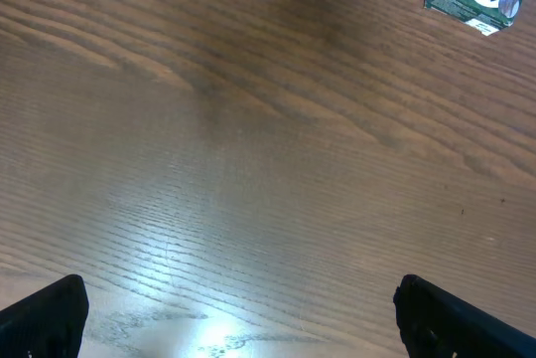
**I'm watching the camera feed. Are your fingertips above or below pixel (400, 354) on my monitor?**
Above.

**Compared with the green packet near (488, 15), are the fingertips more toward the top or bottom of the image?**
Bottom.

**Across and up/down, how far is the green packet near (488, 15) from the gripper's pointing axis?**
Right by 0.195 m; up by 0.078 m.

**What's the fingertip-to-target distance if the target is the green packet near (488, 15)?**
Approximately 0.295 m.

